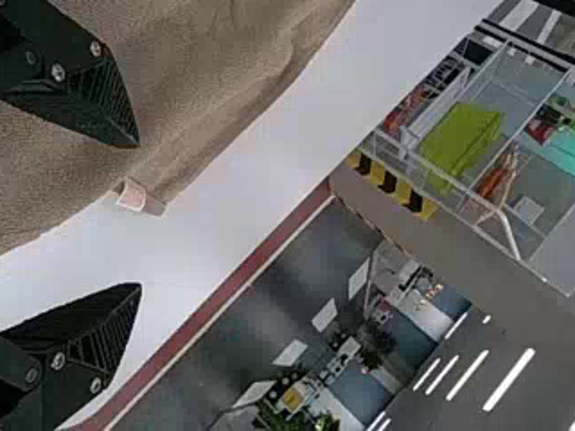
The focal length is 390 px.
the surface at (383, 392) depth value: 13.1 m
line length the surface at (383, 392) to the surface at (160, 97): 14.5 m
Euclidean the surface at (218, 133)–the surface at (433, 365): 12.6 m
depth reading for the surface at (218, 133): 0.4 m
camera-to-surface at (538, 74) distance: 2.1 m
